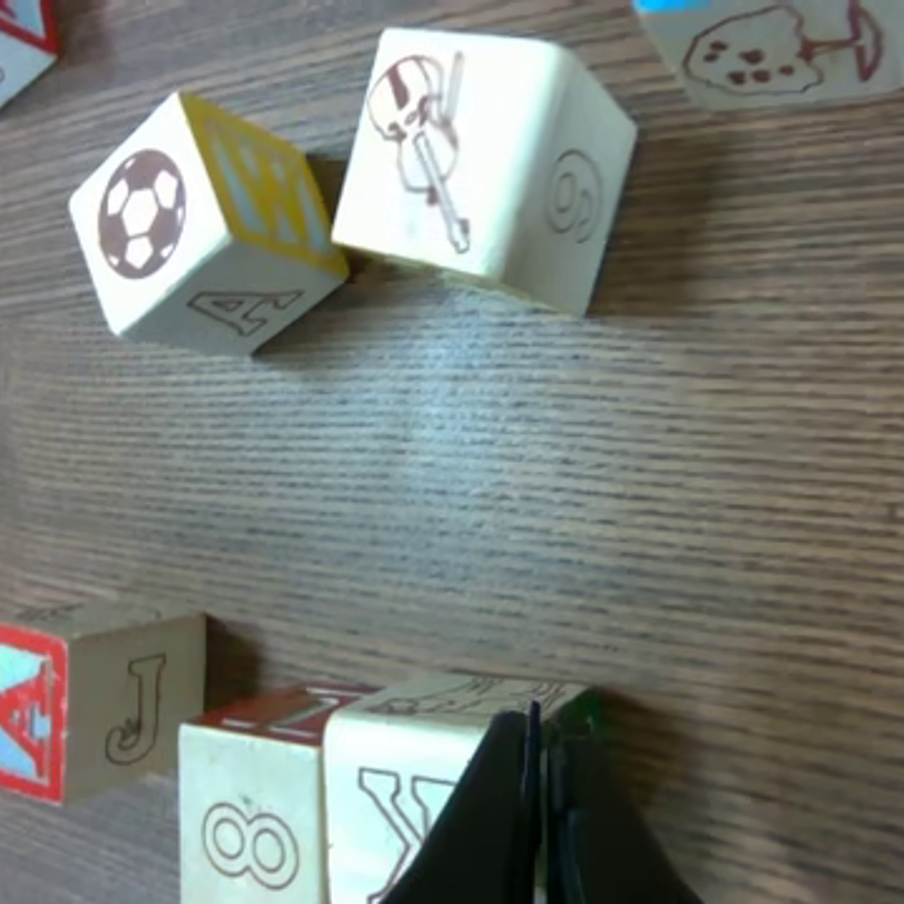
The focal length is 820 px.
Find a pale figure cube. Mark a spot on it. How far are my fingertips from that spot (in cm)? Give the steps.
Where the fingertips would meet: pixel (540, 749), depth ≈ 9.5 cm
Pale figure cube: pixel (495, 136), depth ≈ 10.2 cm
Ahead = object depth - fingertip depth = 10.2 - 9.5 = 0.7 cm
Right of the fingertips ≈ -0.6 cm
Down from the fingertips ≈ -7.4 cm
Distance = sqrt(ahead^2 + right^2 + down^2) = sqrt(0.7^2 + (-0.6)^2 + (-7.4)^2) = 7.5 cm
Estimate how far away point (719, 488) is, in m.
0.119
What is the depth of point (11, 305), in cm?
19.5
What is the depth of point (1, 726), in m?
0.145
